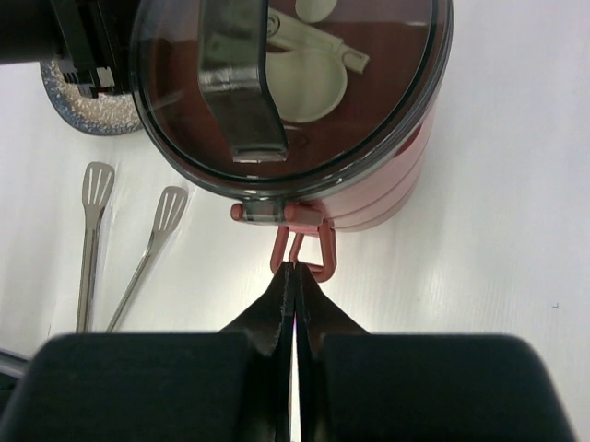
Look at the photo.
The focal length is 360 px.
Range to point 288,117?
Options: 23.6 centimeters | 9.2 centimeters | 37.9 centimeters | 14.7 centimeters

14.7 centimeters

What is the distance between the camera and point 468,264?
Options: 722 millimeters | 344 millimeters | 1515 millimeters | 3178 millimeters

344 millimeters

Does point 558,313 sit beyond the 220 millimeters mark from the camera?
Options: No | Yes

Yes

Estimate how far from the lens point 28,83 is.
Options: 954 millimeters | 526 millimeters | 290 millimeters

526 millimeters

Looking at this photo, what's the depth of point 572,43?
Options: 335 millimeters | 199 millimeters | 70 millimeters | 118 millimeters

335 millimeters

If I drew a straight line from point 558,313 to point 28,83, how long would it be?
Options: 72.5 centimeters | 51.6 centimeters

72.5 centimeters

